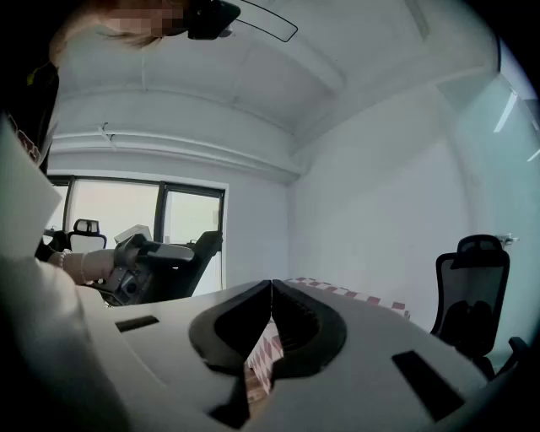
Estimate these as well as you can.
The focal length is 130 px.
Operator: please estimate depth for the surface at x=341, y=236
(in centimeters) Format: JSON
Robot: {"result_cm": 131.8}
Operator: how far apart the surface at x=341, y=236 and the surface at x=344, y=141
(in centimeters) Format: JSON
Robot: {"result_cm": 116.1}
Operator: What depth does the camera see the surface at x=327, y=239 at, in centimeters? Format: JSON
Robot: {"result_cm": 147.6}
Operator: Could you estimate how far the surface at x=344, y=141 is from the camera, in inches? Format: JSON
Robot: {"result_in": 51.8}
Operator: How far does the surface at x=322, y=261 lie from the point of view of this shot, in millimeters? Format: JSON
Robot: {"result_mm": 1500}
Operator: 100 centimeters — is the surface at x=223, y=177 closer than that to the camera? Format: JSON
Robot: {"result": false}
